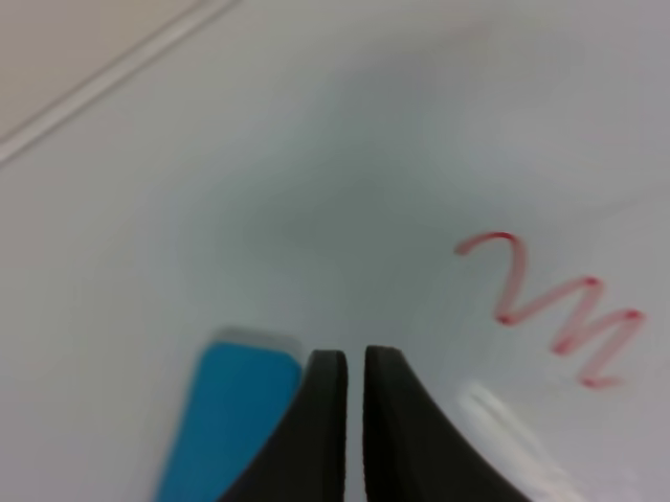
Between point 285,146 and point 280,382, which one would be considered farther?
point 285,146

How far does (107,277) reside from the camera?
337mm

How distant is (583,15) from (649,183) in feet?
0.373

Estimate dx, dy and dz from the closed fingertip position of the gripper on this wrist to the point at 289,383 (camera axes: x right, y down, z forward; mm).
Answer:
(-25, 32, 177)

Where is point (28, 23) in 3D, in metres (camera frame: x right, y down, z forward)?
(-0.185, -0.137, 0.386)

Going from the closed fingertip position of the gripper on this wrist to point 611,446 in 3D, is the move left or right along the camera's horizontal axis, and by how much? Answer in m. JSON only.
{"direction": "right", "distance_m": 0.111}

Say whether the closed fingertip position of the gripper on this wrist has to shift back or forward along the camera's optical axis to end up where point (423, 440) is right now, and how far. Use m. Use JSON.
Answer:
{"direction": "back", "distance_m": 0.033}

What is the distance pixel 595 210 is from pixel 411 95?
0.117 meters

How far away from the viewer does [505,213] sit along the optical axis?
31.8 cm

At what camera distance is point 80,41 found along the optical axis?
398 millimetres

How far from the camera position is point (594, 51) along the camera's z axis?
35.3cm

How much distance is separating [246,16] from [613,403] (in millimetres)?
305

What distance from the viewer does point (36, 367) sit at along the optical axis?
12.59 inches

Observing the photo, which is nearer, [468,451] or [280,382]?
[468,451]

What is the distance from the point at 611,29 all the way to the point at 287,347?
0.250 m

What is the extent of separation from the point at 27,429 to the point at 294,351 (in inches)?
5.20

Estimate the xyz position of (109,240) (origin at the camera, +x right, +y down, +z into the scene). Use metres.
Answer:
(-0.123, -0.006, 0.347)

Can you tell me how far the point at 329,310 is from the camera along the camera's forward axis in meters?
0.310

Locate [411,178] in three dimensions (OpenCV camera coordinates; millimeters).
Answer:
(39, -39, 335)

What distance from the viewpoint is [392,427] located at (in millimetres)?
91

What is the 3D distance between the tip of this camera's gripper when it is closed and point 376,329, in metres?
0.183

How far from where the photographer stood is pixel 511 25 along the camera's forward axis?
36.9 centimetres

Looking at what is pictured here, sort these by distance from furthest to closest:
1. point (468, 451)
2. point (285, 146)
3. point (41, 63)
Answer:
point (41, 63)
point (285, 146)
point (468, 451)

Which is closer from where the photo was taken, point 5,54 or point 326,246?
point 326,246

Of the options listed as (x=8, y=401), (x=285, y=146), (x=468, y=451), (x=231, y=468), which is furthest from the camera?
(x=285, y=146)

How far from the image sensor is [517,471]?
0.267 m

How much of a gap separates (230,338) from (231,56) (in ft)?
0.592
